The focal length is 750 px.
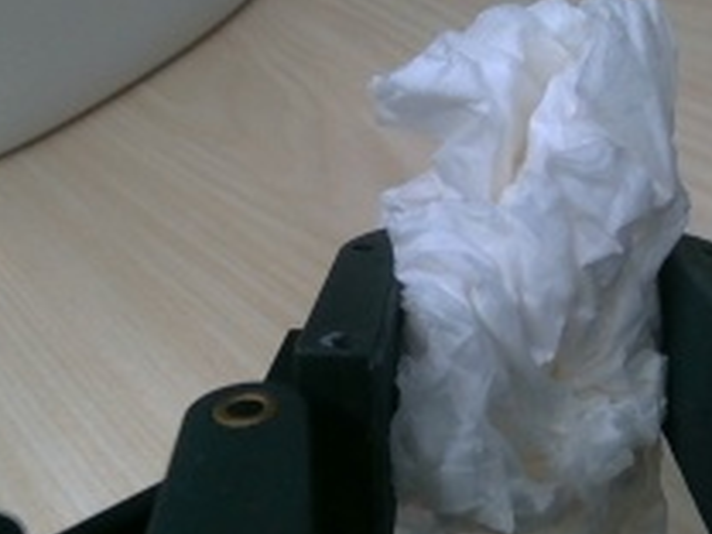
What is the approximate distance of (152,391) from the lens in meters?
0.19

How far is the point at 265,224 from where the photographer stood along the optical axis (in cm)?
20.8

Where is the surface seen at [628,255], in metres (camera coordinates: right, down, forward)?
(0.032, -0.001, 0.083)

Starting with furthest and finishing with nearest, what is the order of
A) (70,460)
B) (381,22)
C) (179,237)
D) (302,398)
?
(381,22) > (179,237) > (70,460) > (302,398)

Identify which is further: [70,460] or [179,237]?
[179,237]

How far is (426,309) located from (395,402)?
10mm

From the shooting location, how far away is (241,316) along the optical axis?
195 mm

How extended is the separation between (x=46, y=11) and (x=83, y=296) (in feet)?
0.27

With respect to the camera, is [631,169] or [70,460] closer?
[631,169]

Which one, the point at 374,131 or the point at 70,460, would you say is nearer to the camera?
the point at 70,460

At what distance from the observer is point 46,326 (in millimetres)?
211

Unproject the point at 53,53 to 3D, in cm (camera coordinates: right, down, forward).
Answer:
(-8.7, -6.3, 22.7)

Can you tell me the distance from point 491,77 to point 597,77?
13 mm

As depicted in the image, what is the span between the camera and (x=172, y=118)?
0.24 meters

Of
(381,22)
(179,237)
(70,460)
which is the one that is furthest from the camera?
(381,22)

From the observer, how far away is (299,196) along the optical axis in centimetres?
21.0

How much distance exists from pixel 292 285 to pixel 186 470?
0.13 m

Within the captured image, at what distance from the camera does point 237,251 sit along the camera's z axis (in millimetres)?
206

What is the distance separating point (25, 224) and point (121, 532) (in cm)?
18.4

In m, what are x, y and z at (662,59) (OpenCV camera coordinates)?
(0.038, -0.025, 0.086)

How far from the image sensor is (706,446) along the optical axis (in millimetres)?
77

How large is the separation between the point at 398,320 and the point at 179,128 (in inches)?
6.73

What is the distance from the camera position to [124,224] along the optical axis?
0.22 meters
